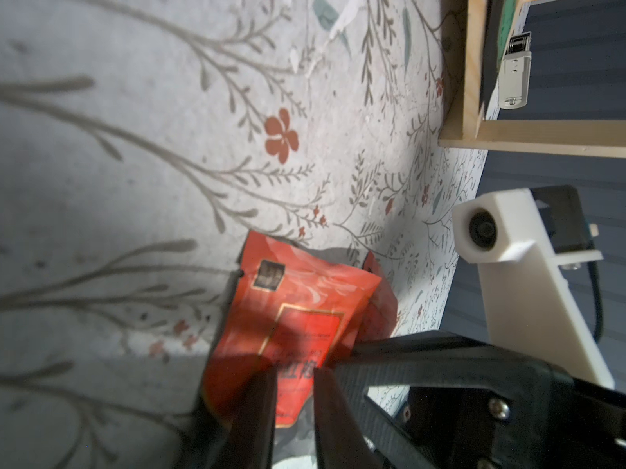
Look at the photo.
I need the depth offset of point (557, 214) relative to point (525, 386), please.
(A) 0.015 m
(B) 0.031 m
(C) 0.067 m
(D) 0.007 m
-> (B)
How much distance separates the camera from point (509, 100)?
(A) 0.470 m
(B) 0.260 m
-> (A)
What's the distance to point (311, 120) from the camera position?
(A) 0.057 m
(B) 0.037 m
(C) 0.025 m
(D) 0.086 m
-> (D)
